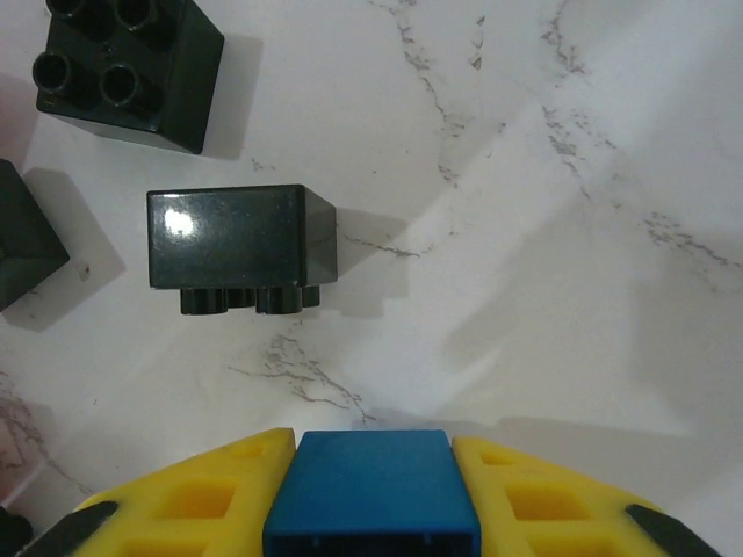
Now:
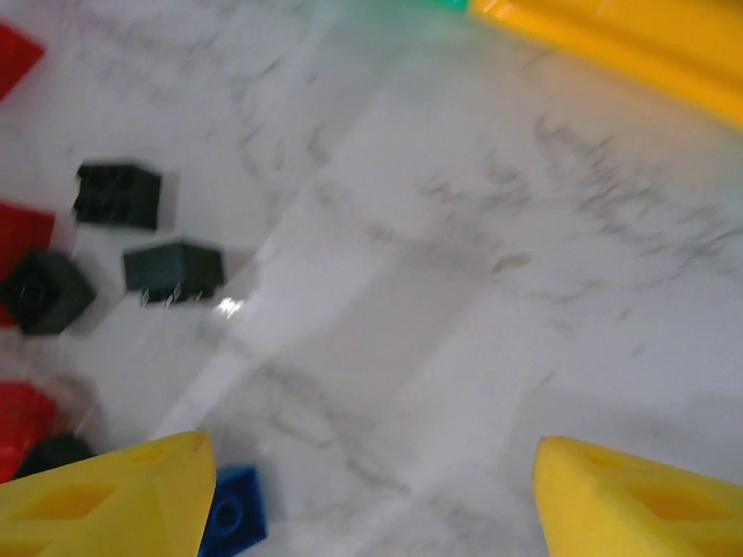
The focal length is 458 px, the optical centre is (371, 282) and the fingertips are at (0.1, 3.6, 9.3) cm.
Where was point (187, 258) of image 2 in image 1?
[304, 223]
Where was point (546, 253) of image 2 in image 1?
out of view
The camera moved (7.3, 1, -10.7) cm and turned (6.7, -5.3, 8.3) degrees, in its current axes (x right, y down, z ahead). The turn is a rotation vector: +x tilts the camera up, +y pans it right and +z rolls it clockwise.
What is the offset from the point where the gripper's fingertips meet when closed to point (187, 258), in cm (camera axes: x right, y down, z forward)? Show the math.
Match in image 1: (304, 223)
Lens distortion: small
With the camera's turn undone = (304, 223) rotated by (-6.7, 5.3, -8.3) degrees = (343, 284)
Shift in x = 343 - 187 = 156 px
Pixels from centre = 343 - 371 = -28 px
Depth = (focal length * move right - pixels from centre * move ahead) / shift = (458 * 7.3 - (-28) * (-10.7)) / 156 = (3343.4 - 299.6) / 156 = 3043.8 / 156 = 19.5 cm
Right of the camera = (x - centre x) * depth / focal length = (187 - 371) * 19.5 / 458 = -7.8 cm
Down from the camera = (y - centre y) * depth / focal length = (258 - 282) * 19.5 / 458 = -1.0 cm
Offset = (right, down, depth) - fingertips = (-7.8, -1.0, 19.5) - (0.1, 3.6, 9.3) = (-7.9, -4.6, 10.2) cm
If I closed now, would that point be between the fingertips? no
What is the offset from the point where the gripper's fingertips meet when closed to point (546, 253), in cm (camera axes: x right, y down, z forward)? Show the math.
Match in image 1: out of view, so can't triangulate
Estimated depth ≈ 18.9 cm
Right of the camera = (x - centre x) * depth / focal length = (546 - 371) * 18.9 / 458 = 7.2 cm
Down from the camera = (y - centre y) * depth / focal length = (253 - 282) * 18.9 / 458 = -1.2 cm
Offset = (right, down, depth) - fingertips = (7.2, -1.2, 18.9) - (0.1, 3.6, 9.3) = (7.1, -4.8, 9.6) cm
If I closed now, would that point be between the fingertips? no
